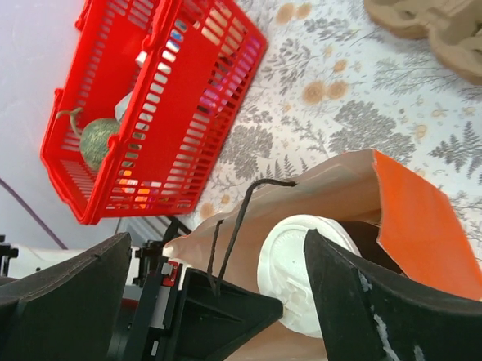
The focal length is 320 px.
In a straight line, how far is the lid located at [282, 279] from the fingertips, in centimeters?
11.5 cm
my fingertips and the brown cup carrier: how far apart, in centimeters?
38.9 cm
